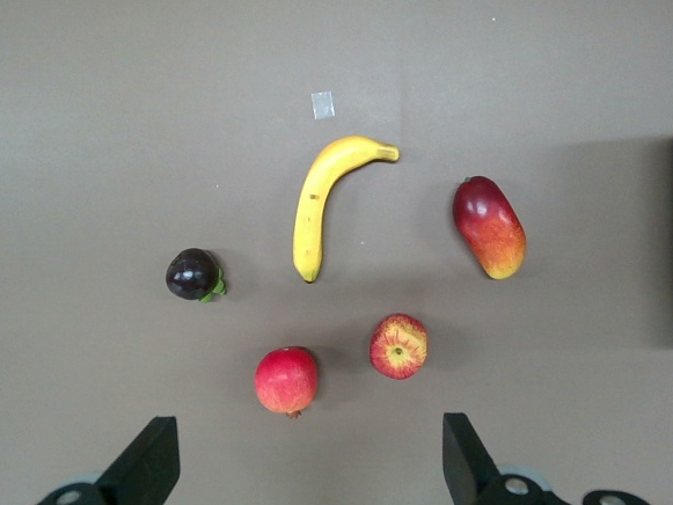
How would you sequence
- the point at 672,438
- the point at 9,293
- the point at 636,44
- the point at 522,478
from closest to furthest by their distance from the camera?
the point at 522,478, the point at 636,44, the point at 672,438, the point at 9,293

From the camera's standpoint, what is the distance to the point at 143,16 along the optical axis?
0.531m

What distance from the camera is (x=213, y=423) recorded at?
2.014 ft

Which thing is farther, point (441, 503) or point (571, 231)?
point (441, 503)

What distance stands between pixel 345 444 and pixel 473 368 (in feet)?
0.651

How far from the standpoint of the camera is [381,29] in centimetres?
51.1

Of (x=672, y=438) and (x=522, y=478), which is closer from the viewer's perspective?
(x=522, y=478)

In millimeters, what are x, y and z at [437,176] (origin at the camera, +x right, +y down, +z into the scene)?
(120, -90, 533)

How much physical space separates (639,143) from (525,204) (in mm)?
144

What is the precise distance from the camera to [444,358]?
57.0cm

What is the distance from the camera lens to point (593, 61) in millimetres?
498

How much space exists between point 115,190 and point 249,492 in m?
0.450

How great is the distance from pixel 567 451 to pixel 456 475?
55.2cm

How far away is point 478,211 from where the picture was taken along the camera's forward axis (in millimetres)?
484

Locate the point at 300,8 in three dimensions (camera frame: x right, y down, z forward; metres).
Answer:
(-0.041, -0.280, 0.515)

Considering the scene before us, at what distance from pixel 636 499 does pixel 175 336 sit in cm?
57.7

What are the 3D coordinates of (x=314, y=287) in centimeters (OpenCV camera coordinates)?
(-2.8, 4.5, 56.9)

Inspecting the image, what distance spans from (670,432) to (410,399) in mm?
331

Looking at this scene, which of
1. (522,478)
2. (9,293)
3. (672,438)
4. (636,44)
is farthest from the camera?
(9,293)

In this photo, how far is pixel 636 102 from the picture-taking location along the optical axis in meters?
0.501

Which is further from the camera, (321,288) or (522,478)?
(321,288)

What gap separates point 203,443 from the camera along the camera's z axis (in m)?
0.620

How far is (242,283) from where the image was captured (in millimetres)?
576
